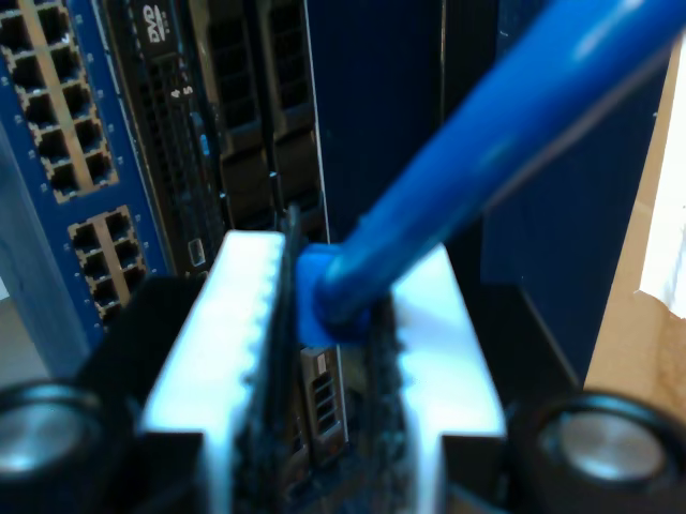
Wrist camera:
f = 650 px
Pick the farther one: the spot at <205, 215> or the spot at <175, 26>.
spot at <205, 215>
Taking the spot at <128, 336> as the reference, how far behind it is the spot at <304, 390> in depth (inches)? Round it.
12
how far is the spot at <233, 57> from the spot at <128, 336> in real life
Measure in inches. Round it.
9
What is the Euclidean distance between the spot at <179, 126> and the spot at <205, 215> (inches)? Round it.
2
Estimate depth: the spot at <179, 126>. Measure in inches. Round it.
11
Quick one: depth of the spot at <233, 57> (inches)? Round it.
11
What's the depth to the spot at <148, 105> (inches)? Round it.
10
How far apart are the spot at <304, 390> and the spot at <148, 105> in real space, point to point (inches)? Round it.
7
